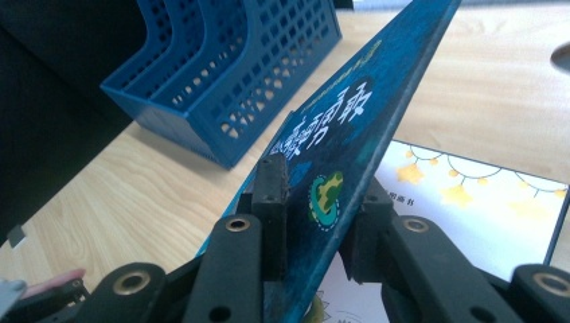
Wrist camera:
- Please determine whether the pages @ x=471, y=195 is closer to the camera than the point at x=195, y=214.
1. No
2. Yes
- 2
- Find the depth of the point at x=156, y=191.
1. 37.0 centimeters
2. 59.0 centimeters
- 1
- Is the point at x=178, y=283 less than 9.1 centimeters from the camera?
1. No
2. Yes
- 2
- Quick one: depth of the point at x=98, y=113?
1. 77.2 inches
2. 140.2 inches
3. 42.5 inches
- 3
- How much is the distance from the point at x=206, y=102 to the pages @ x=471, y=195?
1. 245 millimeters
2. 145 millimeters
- 1
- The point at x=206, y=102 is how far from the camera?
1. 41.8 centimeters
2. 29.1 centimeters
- 2
